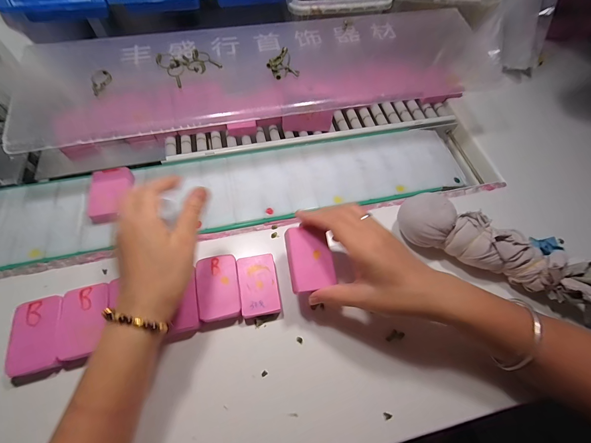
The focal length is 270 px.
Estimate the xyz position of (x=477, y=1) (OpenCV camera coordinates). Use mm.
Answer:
(294, -356, 438)

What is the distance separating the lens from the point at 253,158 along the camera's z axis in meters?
0.41

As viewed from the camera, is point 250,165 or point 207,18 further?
point 207,18

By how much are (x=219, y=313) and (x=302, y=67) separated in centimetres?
33.9

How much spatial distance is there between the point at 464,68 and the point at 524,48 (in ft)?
0.34

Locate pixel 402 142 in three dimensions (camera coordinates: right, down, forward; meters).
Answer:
(0.172, -0.127, 0.435)

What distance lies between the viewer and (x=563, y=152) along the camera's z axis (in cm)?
52.4

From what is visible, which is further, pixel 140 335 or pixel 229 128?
pixel 229 128

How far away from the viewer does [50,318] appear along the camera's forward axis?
0.925 feet

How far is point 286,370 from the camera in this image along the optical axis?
0.946ft

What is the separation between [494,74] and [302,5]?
1.238 ft

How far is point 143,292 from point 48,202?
26.4 centimetres

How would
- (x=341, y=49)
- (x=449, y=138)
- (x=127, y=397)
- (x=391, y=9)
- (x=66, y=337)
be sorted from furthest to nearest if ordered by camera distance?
1. (x=449, y=138)
2. (x=391, y=9)
3. (x=341, y=49)
4. (x=66, y=337)
5. (x=127, y=397)

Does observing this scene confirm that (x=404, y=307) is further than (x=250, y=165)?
No

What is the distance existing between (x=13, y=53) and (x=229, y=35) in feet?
0.96

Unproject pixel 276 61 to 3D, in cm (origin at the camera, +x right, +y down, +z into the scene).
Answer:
(-2.4, -20.4, 34.4)

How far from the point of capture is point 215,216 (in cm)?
35.8

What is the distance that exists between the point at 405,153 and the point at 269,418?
0.39 metres

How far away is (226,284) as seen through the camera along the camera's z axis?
1.008 ft

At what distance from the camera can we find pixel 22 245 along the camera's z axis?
329 mm

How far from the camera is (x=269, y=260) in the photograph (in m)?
0.33

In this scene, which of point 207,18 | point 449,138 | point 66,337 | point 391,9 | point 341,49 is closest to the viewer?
point 66,337

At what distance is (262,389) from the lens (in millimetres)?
280
